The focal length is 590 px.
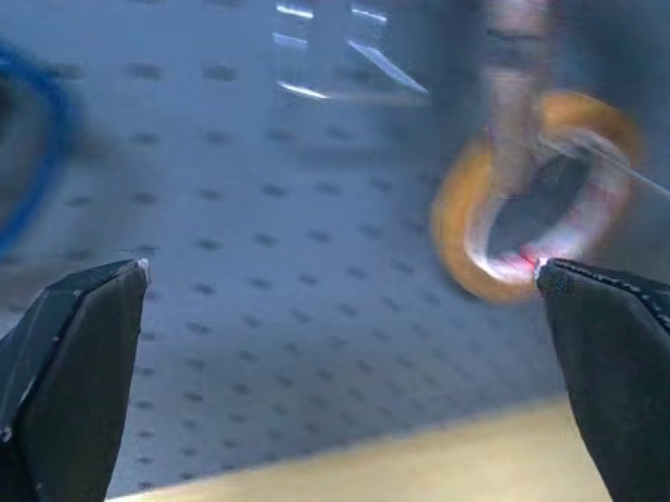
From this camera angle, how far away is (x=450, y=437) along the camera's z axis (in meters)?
0.393

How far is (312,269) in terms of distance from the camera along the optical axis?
26.3cm

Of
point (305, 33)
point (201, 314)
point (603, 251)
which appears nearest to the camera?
point (305, 33)

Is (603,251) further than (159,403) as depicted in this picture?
Yes

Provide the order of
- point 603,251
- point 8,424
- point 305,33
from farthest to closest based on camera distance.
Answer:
1. point 603,251
2. point 305,33
3. point 8,424

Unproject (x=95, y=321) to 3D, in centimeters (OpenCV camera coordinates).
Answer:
(-3.3, 1.0, 7.9)

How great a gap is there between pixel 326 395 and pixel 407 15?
0.695 feet

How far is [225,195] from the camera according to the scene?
8.62 inches

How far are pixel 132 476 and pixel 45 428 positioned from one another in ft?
0.924

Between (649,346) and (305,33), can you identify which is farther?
(305,33)

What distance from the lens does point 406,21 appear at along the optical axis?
0.198 meters

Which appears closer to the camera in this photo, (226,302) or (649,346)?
(649,346)

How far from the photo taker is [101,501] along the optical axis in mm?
81

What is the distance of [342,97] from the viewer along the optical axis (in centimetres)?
20.9

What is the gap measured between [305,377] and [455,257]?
102 millimetres

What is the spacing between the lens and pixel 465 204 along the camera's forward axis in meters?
0.261

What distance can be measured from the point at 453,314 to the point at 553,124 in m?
0.122

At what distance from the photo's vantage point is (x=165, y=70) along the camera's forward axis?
0.588 ft

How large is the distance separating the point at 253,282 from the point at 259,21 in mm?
114

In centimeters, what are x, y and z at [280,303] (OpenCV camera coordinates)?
(-2.6, 2.4, 27.0)

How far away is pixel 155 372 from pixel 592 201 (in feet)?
0.736

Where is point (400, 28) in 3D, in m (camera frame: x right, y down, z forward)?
(0.022, -0.076, 0.199)

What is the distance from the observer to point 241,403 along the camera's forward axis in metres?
0.309
